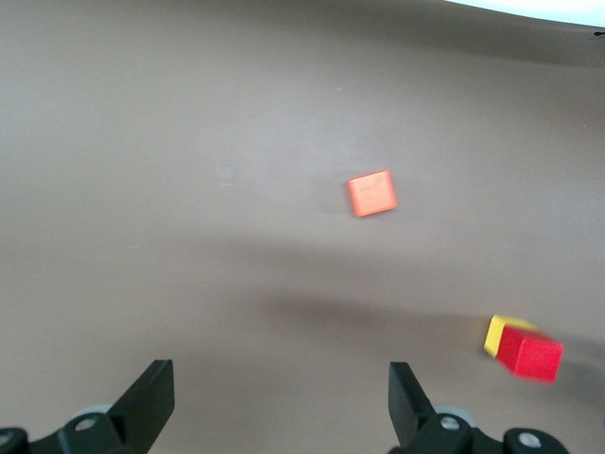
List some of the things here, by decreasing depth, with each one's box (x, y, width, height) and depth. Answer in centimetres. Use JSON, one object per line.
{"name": "yellow block", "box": [484, 315, 55, 43], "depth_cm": 50.0}
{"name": "orange block", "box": [348, 169, 49, 48], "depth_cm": 46.0}
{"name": "red block", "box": [496, 326, 67, 58], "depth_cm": 43.2}

